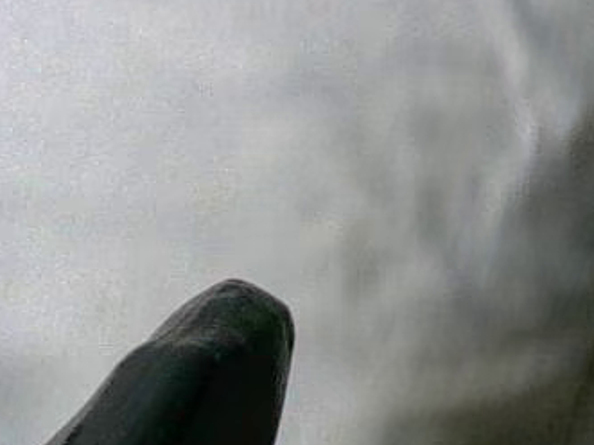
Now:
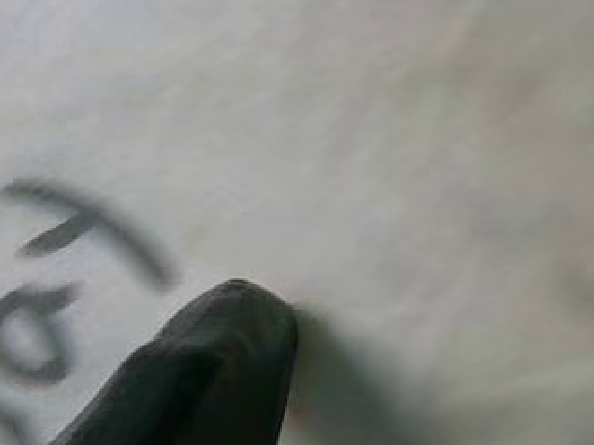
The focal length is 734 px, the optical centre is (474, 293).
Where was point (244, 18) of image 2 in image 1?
[91, 181]
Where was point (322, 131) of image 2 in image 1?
[101, 246]
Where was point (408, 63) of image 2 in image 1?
[165, 222]
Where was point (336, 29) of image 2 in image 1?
[136, 196]
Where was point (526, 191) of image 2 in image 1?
hidden
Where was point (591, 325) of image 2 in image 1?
hidden
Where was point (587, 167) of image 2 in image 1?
hidden
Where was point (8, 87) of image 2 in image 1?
out of view
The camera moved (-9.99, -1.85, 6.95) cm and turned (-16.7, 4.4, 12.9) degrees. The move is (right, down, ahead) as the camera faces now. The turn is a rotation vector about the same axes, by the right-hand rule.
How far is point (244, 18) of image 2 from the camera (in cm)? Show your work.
Match in image 1: (91, 181)
Lens distortion: small
With the camera's turn undone = (91, 181) rotated by (16.7, -4.4, -12.9) degrees = (-60, 47)
Parallax in x = -60 - 244 = -304 px
Pixels from centre = -60 - 474 = -534 px
Depth = (focal length * move right - pixels from centre * move ahead) / parallax = (734 * (-9.99) - (-534) * 6.95) / (-304) = (-7332.66 - (-3711.3)) / (-304) = -3621.36 / (-304) = 11.9 cm
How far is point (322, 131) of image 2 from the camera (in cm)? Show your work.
Match in image 1: (101, 246)
Lens distortion: small
With the camera's turn undone = (101, 246) rotated by (16.7, -4.4, -12.9) degrees = (-19, 118)
Parallax in x = -19 - 322 = -341 px
Pixels from centre = -19 - 474 = -493 px
Depth = (focal length * move right - pixels from centre * move ahead) / parallax = (734 * (-9.99) - (-493) * 6.95) / (-341) = (-7332.66 - (-3426.35)) / (-341) = -3906.31 / (-341) = 11.5 cm
